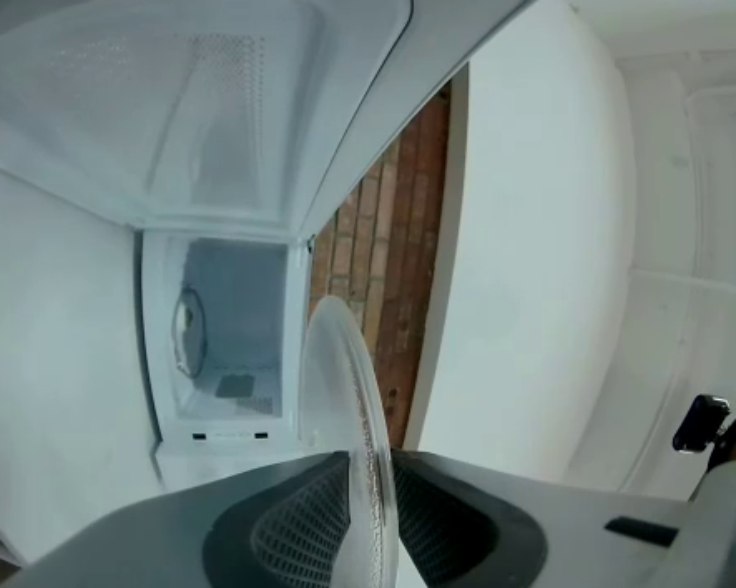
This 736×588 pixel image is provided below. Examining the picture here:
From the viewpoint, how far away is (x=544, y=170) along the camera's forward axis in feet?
2.692

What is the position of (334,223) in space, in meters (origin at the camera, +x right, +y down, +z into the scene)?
(-0.094, -0.204, 0.713)

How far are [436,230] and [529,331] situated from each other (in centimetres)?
53.3

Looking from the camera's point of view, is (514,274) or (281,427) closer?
(281,427)

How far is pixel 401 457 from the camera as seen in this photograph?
0.091m

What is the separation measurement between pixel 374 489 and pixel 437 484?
40 millimetres

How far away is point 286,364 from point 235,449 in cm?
16.2

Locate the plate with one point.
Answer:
(351, 450)

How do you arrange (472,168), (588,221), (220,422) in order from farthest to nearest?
(588,221)
(472,168)
(220,422)

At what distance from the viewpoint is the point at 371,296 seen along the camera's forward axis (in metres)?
0.779

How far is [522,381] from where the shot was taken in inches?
35.57

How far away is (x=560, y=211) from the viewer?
2.874 ft

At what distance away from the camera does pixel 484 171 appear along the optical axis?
71.6 cm

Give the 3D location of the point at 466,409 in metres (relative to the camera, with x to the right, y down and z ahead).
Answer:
(0.351, 0.404, 0.799)

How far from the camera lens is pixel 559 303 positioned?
3.044 feet

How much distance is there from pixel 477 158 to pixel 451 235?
0.261m

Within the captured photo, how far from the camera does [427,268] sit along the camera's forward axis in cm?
82.6

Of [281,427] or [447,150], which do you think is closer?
[281,427]
